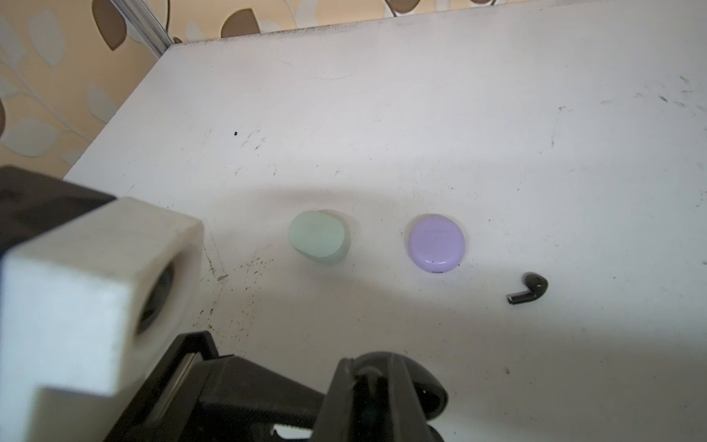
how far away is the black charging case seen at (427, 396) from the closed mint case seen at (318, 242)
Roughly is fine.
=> 163 millimeters
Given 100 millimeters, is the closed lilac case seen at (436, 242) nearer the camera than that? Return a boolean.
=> false
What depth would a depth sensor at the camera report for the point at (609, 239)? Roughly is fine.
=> 215 millimeters
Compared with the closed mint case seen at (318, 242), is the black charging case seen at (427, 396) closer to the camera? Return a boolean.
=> true
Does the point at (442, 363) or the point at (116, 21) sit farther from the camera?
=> the point at (116, 21)
